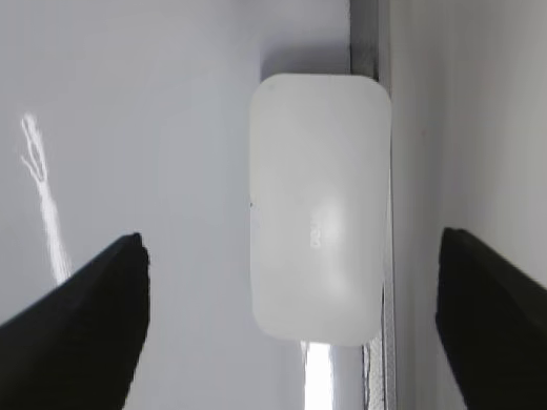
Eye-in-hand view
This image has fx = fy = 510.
the eraser at pixel (320, 210) - width: 6.5 cm.
the eraser at pixel (320, 210) measured length: 13.2 cm.
distance from camera to the eraser at pixel (320, 210): 24.2 cm.
